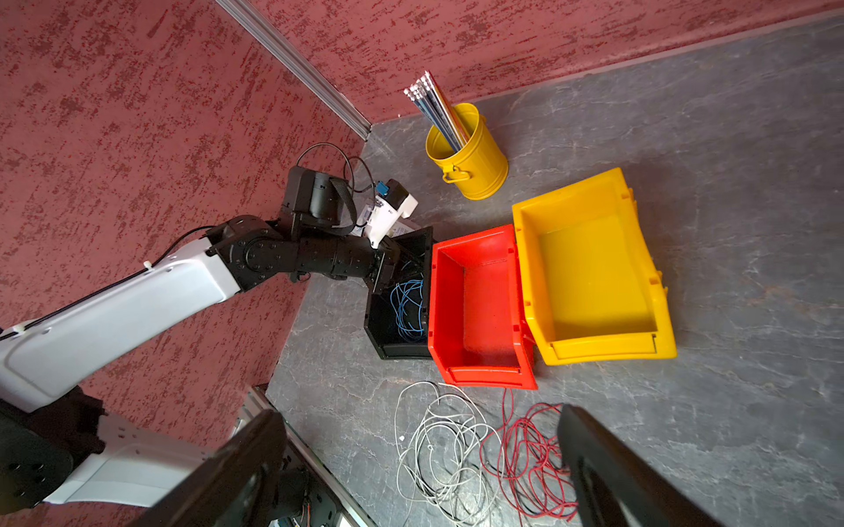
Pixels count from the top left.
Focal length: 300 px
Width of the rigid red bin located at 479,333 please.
12.3 cm
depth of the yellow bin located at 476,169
45.4 cm
